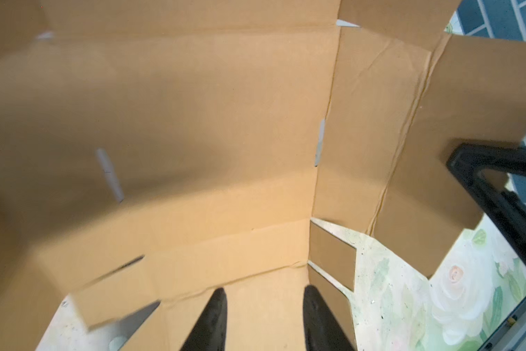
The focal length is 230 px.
Q: Estimate the left/right move needed to align the gripper with the box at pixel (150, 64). (in centimeters) Format: JSON Use signs: + is right.
A: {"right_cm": -6}
Q: In the wrist-mounted camera's picture, how far above or below the tool's aim does the box appear (centimeters)? Format: JSON Use signs: + is down.
A: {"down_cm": -7}
